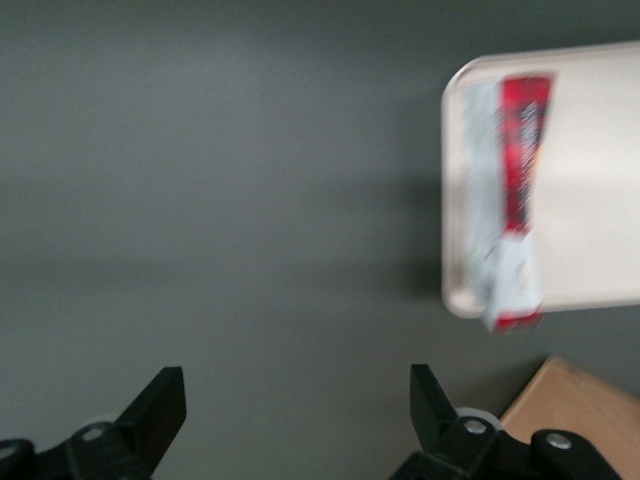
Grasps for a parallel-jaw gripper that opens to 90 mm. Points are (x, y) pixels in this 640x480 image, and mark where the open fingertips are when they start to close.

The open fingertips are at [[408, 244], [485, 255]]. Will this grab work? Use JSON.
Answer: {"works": false, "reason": "misses"}

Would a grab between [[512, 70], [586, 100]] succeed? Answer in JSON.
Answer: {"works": false, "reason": "finger_hits_object"}

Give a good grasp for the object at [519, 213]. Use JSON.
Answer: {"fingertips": [[463, 210], [536, 208]]}

